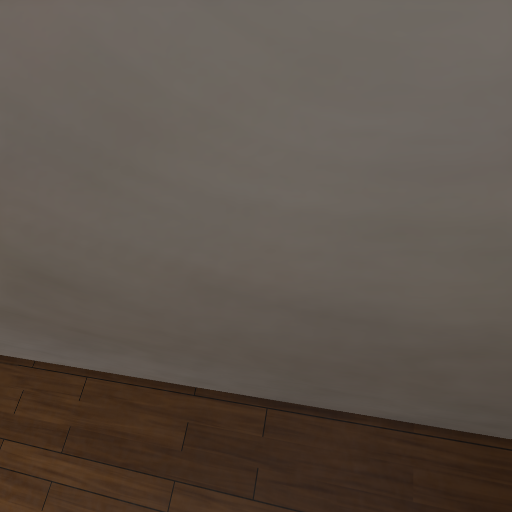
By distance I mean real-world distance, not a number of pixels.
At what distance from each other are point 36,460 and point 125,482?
543mm

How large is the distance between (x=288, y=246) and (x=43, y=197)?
0.731ft

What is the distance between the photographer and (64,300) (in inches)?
28.18

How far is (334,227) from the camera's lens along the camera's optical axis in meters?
0.309

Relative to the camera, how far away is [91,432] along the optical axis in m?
2.062

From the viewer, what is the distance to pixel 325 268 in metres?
0.383

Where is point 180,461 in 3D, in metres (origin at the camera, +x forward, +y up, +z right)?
(1.894, -0.990, -0.364)

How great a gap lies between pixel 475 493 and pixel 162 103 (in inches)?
76.47

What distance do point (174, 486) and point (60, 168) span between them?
1.946 m

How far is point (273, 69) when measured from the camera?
18.5 centimetres

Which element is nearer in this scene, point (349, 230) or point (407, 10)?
point (407, 10)

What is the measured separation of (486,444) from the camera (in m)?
1.635

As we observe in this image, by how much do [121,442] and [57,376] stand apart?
1.905ft

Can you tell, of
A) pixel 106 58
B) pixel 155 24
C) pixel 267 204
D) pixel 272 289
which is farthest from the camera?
pixel 272 289

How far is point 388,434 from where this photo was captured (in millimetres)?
1735

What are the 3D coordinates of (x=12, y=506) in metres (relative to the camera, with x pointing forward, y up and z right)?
(1.992, -1.269, -1.234)

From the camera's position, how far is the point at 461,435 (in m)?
1.669

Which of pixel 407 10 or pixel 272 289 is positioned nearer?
pixel 407 10

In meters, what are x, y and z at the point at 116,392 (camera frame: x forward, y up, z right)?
(2.126, -0.738, -0.755)

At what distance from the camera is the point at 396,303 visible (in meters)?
0.436

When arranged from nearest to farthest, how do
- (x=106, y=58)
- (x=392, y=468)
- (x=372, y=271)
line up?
(x=106, y=58) < (x=372, y=271) < (x=392, y=468)

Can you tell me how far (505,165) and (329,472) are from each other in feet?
5.973
